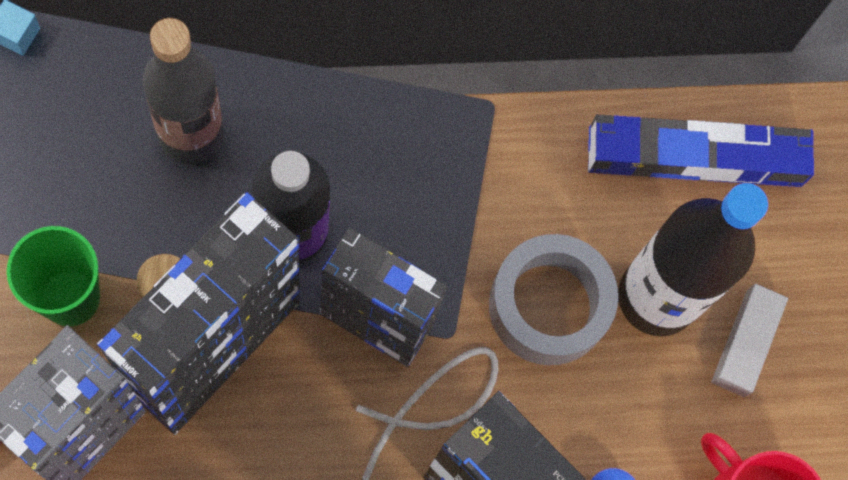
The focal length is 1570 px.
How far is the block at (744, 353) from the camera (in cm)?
143.8
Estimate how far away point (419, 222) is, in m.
1.44
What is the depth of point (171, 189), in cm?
142.9
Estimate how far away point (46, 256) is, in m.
1.35
